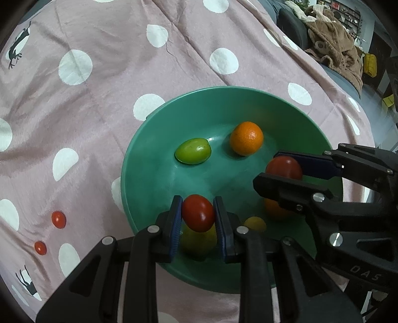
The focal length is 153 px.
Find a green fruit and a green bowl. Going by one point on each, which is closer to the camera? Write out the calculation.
Green fruit: at (193, 151), depth ≈ 18.5 cm
Green bowl: at (149, 154), depth ≈ 15.3 cm
Depths: 15.3 < 18.5
Answer: green bowl
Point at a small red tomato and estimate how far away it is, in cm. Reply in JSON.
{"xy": [198, 213], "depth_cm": 10.2}
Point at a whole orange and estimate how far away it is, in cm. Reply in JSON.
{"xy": [246, 138], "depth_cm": 17.6}
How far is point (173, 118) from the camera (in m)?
0.169
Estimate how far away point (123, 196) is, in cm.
10.3
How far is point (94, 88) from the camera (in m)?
0.208
